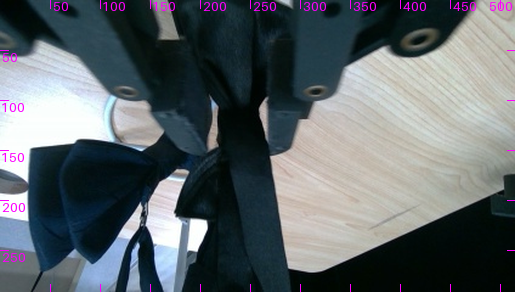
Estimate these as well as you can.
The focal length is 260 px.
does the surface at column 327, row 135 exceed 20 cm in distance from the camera yes
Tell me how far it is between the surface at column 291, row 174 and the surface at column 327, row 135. 7 cm
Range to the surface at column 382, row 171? 31 cm
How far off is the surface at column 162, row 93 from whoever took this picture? 7 cm
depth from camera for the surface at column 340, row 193 34 cm
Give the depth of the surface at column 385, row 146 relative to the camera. 28 cm
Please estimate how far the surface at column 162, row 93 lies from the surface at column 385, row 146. 26 cm
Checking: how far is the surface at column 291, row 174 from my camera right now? 30 cm
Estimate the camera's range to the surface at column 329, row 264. 53 cm
